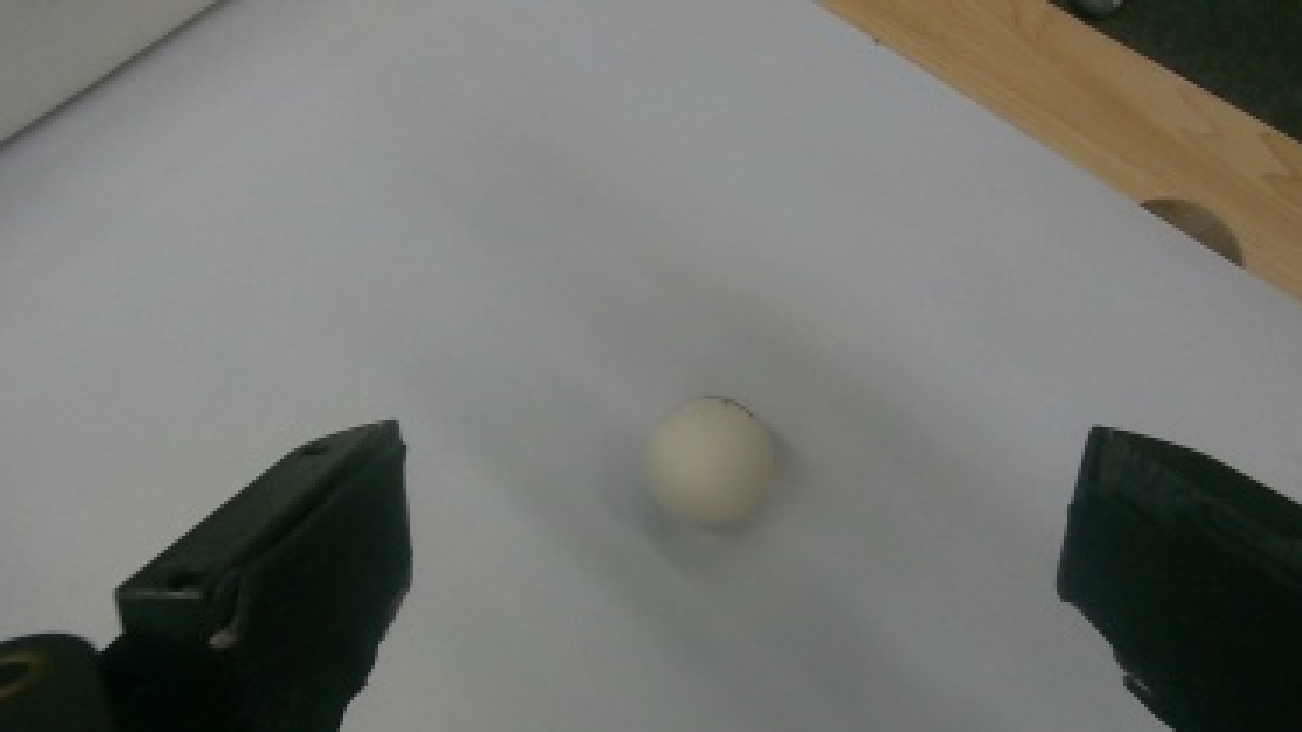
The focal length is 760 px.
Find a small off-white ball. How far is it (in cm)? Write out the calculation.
Position in the image: (712, 446)
Edges: (666, 418), (755, 507)
Size in the image = √((755 - 666)² + (507 - 418)²) = 126 px
Actual size ≈ 3.7 cm
Distance = focal length · actual size / size in the image = 760 · 3.7 / 126 = 22.3 cm
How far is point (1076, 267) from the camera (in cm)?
28.4
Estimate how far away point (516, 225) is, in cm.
28.7
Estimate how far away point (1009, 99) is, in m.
0.338
